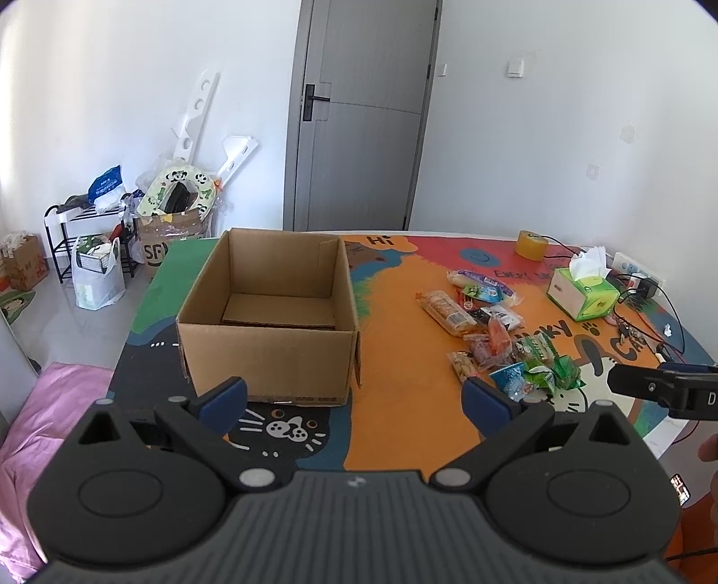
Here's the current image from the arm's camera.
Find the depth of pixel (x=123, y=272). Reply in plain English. Seen from the camera, pixel (x=123, y=272) lies at a depth of 1.728 metres.
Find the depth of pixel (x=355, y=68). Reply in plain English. Seen from the camera, pixel (x=355, y=68) lies at a depth of 1.655 metres.
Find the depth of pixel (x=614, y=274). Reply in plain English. Seen from the camera, pixel (x=614, y=274) lies at a depth of 0.746 metres.
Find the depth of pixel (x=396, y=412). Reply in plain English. Seen from the camera, pixel (x=396, y=412) lies at a depth of 0.329 metres.
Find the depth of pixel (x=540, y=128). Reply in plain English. Seen from the camera, pixel (x=540, y=128) lies at a depth of 1.054 metres.
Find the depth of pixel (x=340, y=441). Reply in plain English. Seen from the camera, pixel (x=340, y=441) lies at a depth of 0.292 metres.
